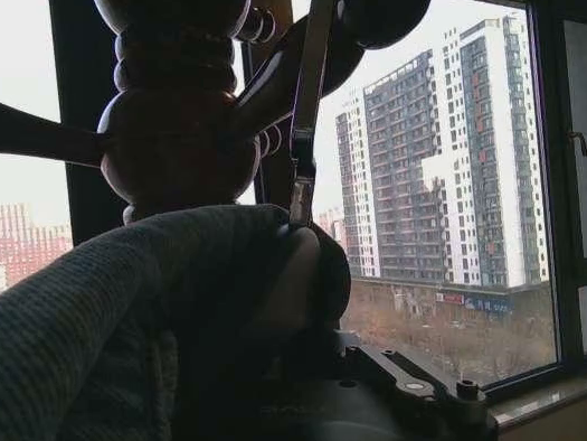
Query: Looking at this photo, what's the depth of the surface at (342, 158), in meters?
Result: 1.521 m
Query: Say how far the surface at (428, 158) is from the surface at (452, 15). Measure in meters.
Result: 0.575 m
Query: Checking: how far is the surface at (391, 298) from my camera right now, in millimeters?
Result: 1578 mm
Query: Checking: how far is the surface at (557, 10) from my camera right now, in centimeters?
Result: 189.0 cm
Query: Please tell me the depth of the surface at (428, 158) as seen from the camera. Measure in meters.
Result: 1.663 m
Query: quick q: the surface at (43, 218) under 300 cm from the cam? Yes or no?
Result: yes
